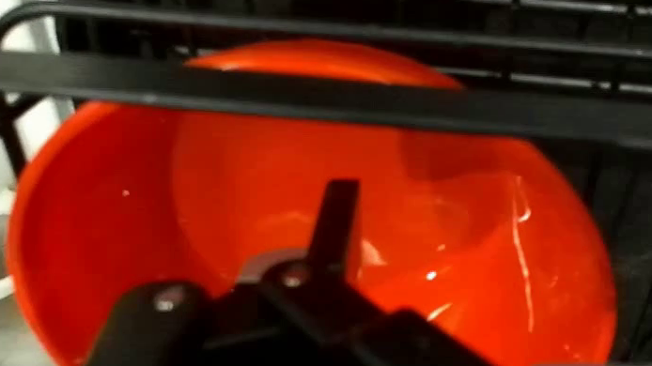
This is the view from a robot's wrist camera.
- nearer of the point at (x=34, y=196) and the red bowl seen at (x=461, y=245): point at (x=34, y=196)
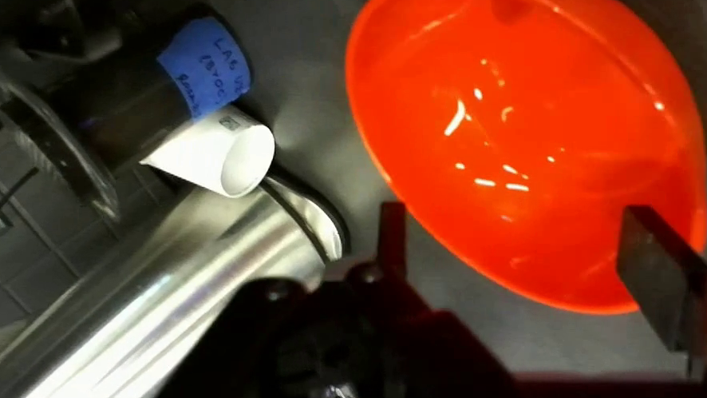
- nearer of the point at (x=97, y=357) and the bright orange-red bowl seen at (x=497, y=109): bright orange-red bowl seen at (x=497, y=109)
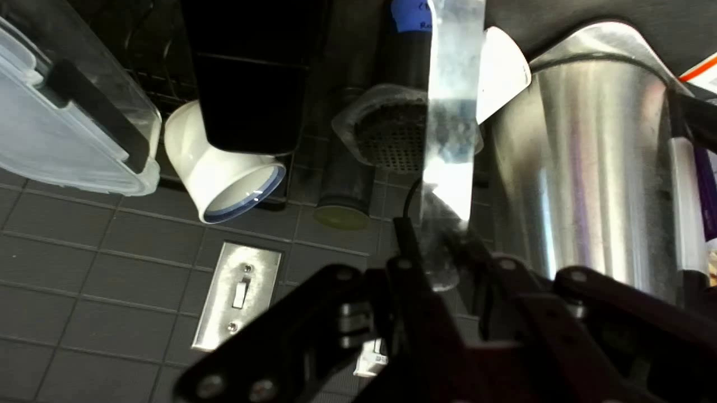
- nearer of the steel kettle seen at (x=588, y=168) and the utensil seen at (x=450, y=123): utensil
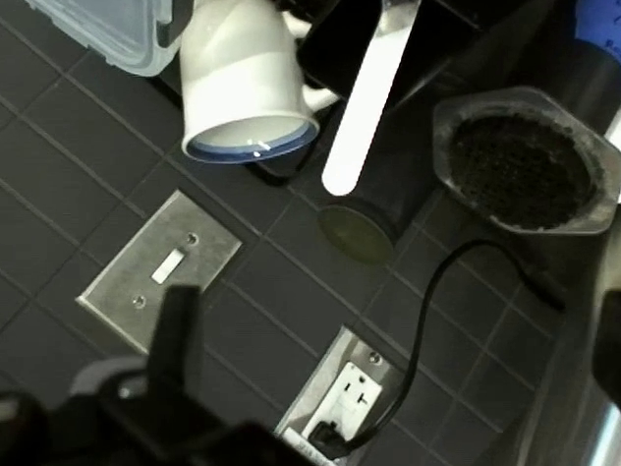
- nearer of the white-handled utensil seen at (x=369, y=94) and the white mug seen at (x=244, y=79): white-handled utensil
